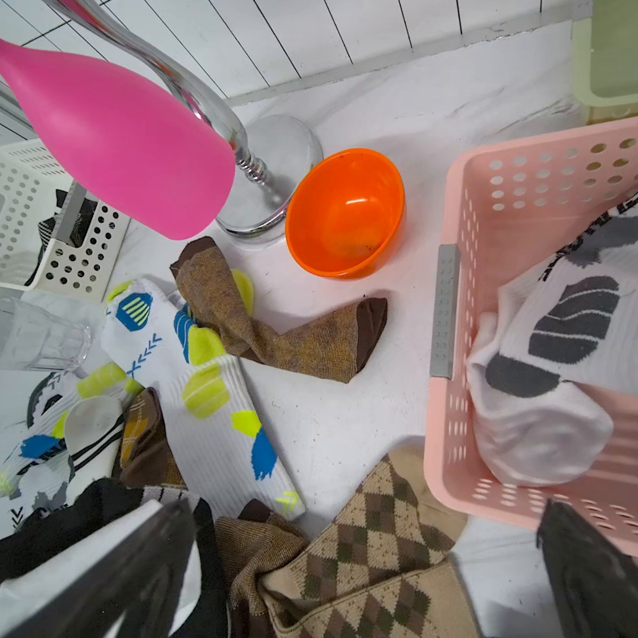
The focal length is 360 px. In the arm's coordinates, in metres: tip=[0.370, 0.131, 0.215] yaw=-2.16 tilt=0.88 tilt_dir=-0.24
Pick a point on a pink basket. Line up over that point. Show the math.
Pink basket: at (505, 165)
Where the gripper would land: (444, 490)
Gap right in the image ≈ 0.053 m
Gap up in the image ≈ 0.191 m
Image right, in the arm's axes = (cos(yaw), sin(yaw)) = (cos(-2.16), sin(-2.16)) = (-0.556, -0.831)
Image up, in the arm's axes = (-sin(yaw), cos(yaw)) = (0.831, -0.556)
Move = gap right × image right + gap up × image up = 0.053 × (-0.556, -0.831) + 0.191 × (0.831, -0.556) = (0.129, -0.150) m
Target = tip + move = (0.370, 0.131) + (0.129, -0.150) = (0.499, -0.019) m
Length of the move = √(0.129² + (-0.150)²) = 0.198 m
Lined up already (within 0.02 m)? 0.198 ≥ 0.02, so no
